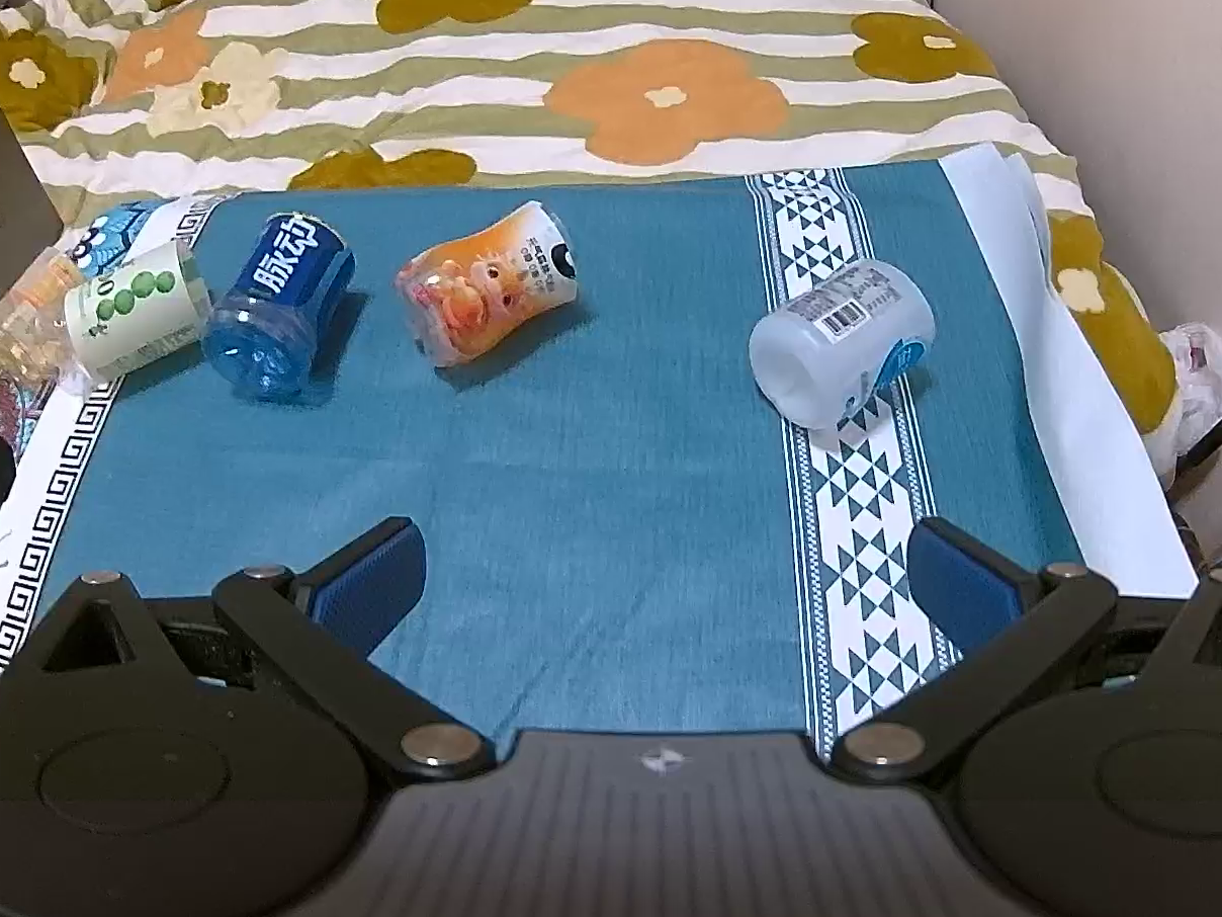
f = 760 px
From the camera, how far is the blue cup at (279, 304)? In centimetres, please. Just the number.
34.6
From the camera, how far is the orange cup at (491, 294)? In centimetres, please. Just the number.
36.1
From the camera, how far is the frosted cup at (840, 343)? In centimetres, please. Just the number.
32.7
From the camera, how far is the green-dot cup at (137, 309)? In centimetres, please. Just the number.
35.1
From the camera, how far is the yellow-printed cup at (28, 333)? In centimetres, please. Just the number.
35.0
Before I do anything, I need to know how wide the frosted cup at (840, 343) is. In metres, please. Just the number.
0.061
